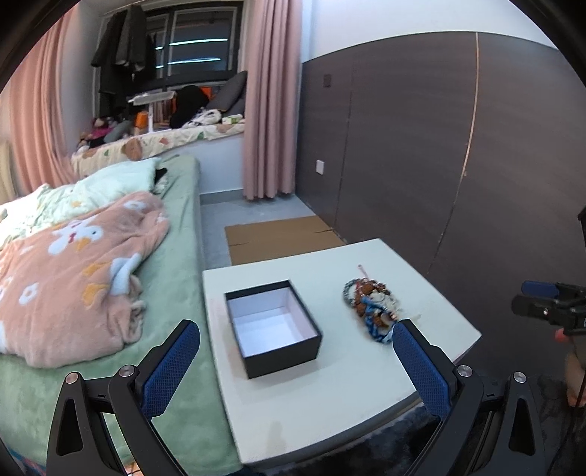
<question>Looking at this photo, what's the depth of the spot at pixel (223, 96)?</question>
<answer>5.5 feet</answer>
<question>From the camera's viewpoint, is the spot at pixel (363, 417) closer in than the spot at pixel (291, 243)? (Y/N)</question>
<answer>Y</answer>
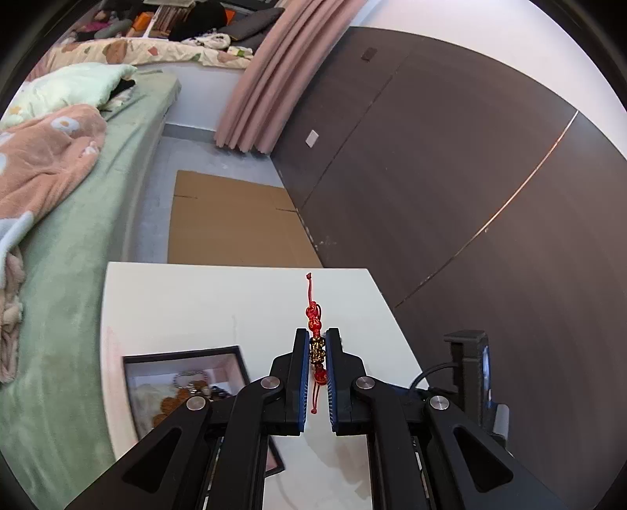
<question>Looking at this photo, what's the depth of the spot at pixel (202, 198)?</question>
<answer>3.4 feet</answer>
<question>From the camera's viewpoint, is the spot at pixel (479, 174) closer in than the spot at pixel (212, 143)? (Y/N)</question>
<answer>Y</answer>
